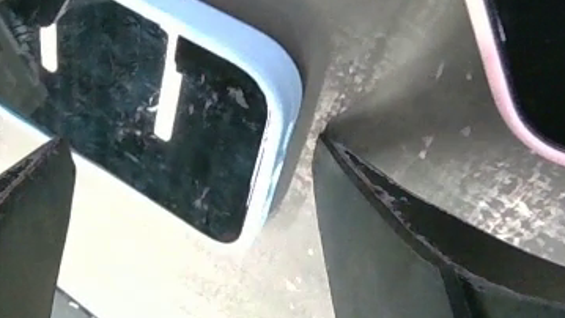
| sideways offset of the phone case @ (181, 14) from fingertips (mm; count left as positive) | 3 |
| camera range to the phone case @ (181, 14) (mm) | 140 |
